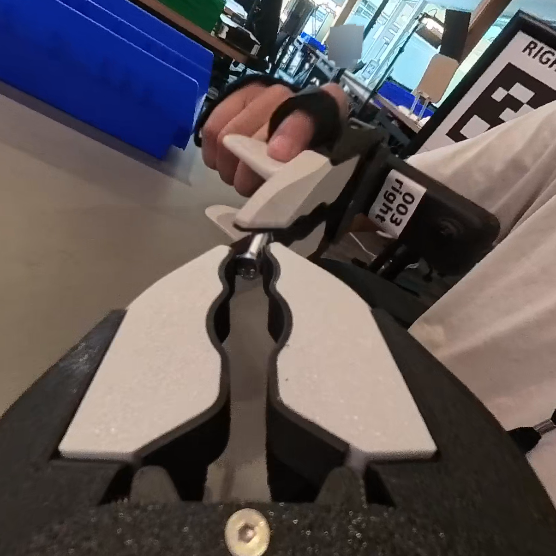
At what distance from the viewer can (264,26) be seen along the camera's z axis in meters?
2.702

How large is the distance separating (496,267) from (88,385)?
42.4 centimetres

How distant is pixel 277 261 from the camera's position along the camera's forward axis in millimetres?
114

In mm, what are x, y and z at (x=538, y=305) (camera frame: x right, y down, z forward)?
(238, 26, 361)

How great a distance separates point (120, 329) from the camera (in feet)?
0.282

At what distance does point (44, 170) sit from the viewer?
12.13 inches

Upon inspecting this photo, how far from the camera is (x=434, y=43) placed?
8.718 ft

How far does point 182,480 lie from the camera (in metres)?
0.071

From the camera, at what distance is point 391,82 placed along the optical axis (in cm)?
301.2

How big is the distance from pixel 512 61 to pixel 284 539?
884 mm

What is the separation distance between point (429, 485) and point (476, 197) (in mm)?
440

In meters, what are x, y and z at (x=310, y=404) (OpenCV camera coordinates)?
(0.006, 0.024, 0.071)

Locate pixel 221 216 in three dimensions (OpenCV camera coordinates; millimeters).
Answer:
(-34, -36, 213)

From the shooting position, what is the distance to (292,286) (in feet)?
0.340

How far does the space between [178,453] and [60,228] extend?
0.261m

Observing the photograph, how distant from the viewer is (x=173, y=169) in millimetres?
440
